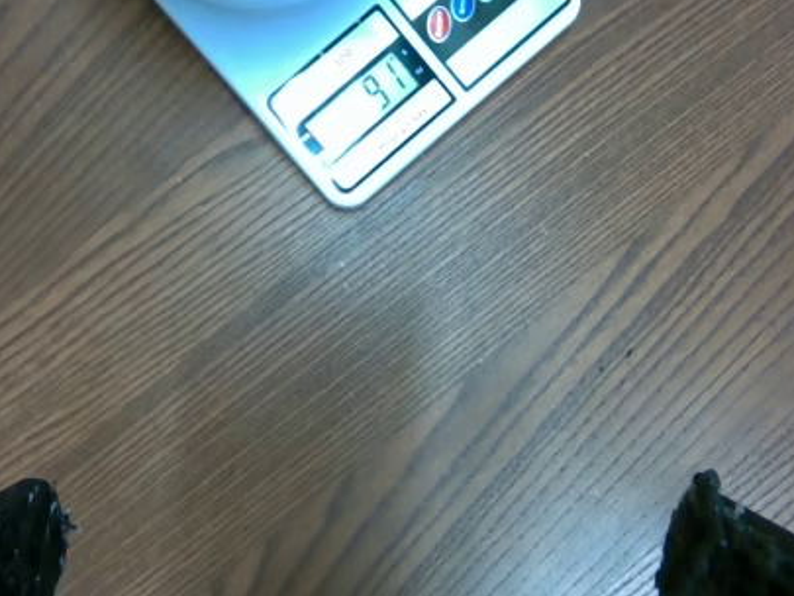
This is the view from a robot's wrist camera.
### Relative to my fingertips, how far to the side is the scale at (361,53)?
left 0.6 centimeters

### Along the gripper's axis, how far is the scale ahead of the jaws?
[A] 23.3 centimeters [B] 40.3 centimeters
[A]

